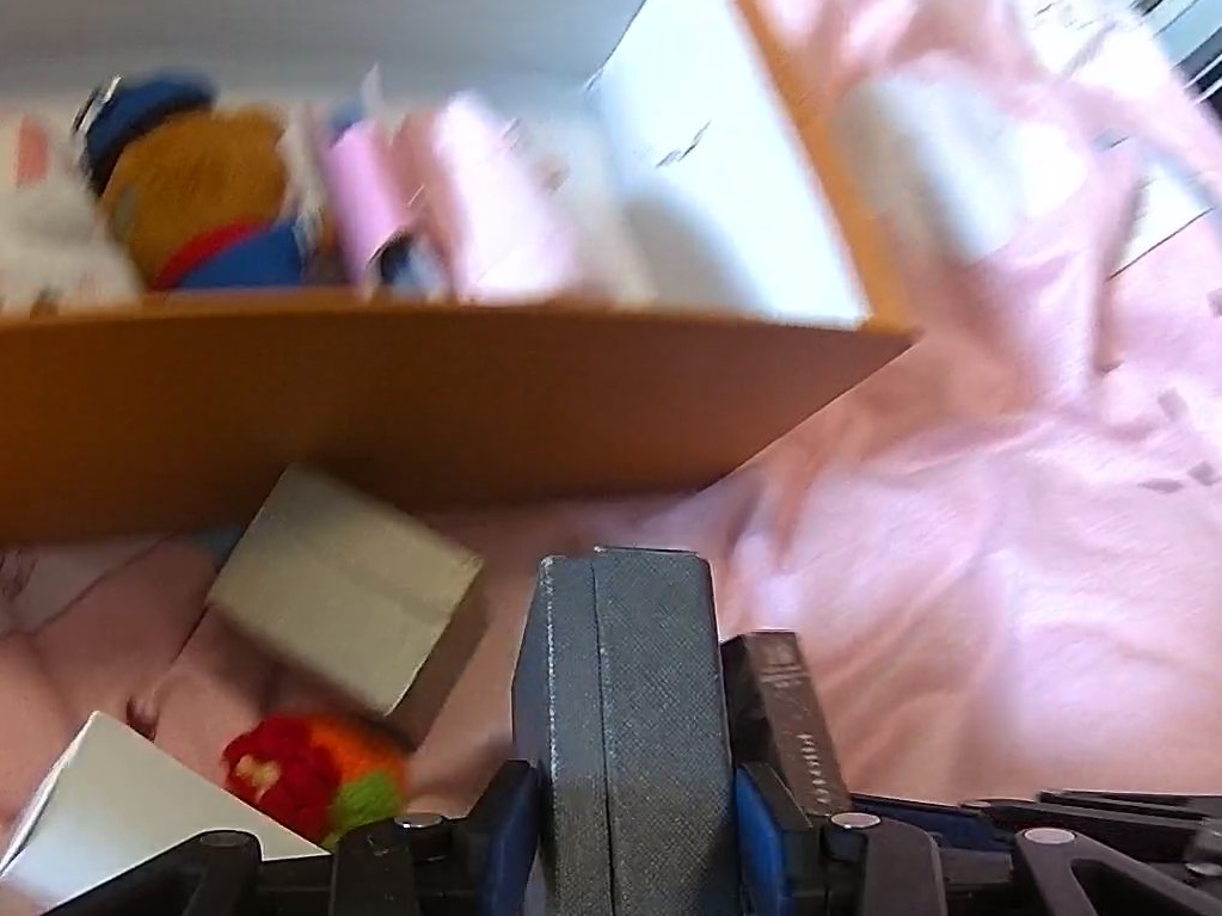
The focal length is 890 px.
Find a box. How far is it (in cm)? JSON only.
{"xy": [352, 590], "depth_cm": 20.5}
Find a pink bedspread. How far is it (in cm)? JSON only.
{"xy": [1095, 542], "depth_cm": 28.5}
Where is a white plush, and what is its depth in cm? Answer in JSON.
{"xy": [34, 251], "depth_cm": 17.0}
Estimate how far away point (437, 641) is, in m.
0.21
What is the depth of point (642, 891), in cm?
13.5
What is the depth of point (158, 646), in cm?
22.5
